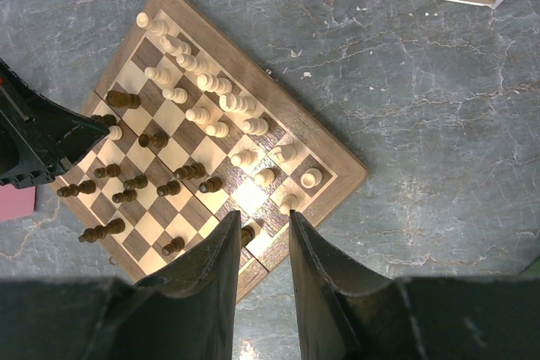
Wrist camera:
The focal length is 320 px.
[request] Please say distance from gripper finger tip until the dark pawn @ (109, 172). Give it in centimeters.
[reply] 28.1 centimetres.
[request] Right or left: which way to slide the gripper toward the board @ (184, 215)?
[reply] Left.
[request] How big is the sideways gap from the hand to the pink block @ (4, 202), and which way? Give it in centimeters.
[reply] 33.7 centimetres left.
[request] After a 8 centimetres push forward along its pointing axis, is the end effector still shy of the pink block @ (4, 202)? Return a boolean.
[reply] True
